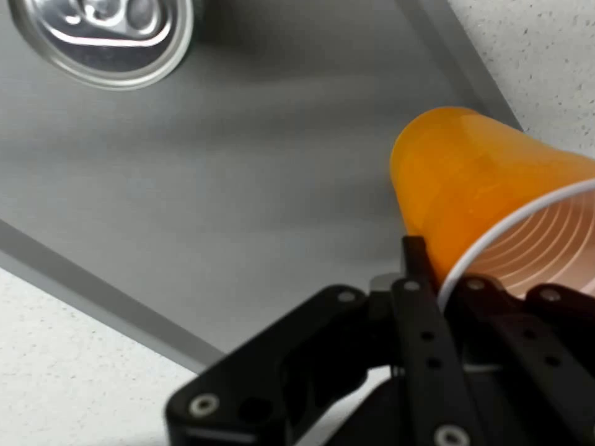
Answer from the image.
> Distance of the spot at pixel (121,93) from the lens? Answer in a sentence.
Seen from the camera, the spot at pixel (121,93) lies at a depth of 26.6 centimetres.
> Tell me how far into the scene the orange cup @ (465,168) sits, measured from the camera. Answer in a sentence.
The camera sees the orange cup @ (465,168) at a depth of 15.0 centimetres.
> What's the spatial distance between the orange cup @ (465,168) and the spot at pixel (441,96)? Answer in a sentence.
From the orange cup @ (465,168) to the spot at pixel (441,96) it is 13.3 centimetres.
> Which of these two is further from the camera: the spot at pixel (259,61), the spot at pixel (152,262)? Answer in a sentence.
Of the spot at pixel (259,61) and the spot at pixel (152,262), the more distant from the viewpoint is the spot at pixel (152,262).
> Which one is closer to the lens, the spot at pixel (126,31) or the spot at pixel (96,282), in this image? Answer in a sentence.
Of the spot at pixel (126,31) and the spot at pixel (96,282), nearest the camera position is the spot at pixel (126,31).
> depth from camera for the spot at pixel (381,131)
Answer in a sentence.
From where the picture was taken, the spot at pixel (381,131) is about 27.7 centimetres away.
> how far away is the spot at pixel (441,96) from the camera in this shot
Answer in a sentence.
The estimated depth of the spot at pixel (441,96) from the camera is 26.7 centimetres.
